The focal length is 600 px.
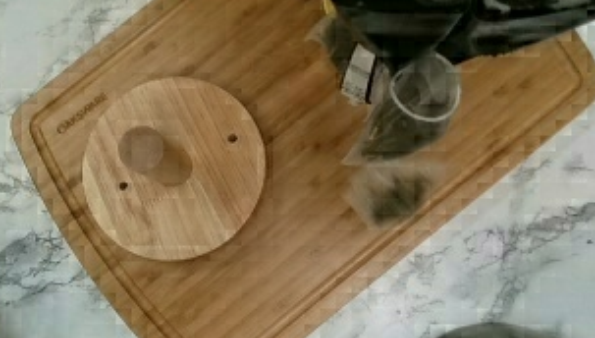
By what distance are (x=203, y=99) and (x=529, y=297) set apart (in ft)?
0.965

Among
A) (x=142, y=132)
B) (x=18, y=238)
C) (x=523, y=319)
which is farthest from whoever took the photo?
(x=18, y=238)

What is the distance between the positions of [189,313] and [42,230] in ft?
0.494

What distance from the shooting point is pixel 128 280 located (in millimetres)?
481

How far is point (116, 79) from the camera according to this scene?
1.691 feet

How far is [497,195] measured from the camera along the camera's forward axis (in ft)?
1.570

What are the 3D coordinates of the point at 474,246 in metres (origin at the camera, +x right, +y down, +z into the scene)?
(0.139, 0.061, 0.473)

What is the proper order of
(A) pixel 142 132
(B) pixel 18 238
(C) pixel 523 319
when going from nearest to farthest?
1. (A) pixel 142 132
2. (C) pixel 523 319
3. (B) pixel 18 238

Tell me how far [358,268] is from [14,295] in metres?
0.286

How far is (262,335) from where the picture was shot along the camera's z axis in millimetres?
462

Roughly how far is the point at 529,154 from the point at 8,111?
44.1 cm

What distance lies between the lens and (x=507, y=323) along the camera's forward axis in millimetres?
461

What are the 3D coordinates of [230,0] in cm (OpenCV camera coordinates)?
(-5.6, -14.2, 51.6)

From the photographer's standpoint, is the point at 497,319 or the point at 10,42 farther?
the point at 10,42

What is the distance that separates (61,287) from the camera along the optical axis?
1.652 feet

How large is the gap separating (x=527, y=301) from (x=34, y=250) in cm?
40.1

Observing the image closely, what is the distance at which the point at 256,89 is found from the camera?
1.633 ft

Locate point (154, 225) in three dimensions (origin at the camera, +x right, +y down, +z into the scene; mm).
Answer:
(-108, 42, 459)

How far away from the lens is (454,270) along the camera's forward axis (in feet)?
1.548

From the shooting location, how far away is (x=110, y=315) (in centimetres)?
49.5

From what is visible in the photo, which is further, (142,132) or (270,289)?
(270,289)

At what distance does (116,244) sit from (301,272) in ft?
0.491
